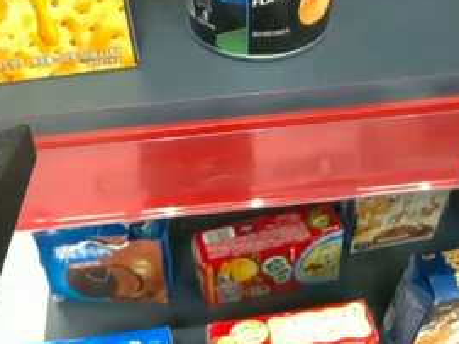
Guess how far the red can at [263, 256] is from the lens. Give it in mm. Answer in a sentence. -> Looking through the camera, the red can at [263, 256] is about 603 mm away.
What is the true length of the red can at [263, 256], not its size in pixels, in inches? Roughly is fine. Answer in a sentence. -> The real-world length of the red can at [263, 256] comes to approximately 6 in.
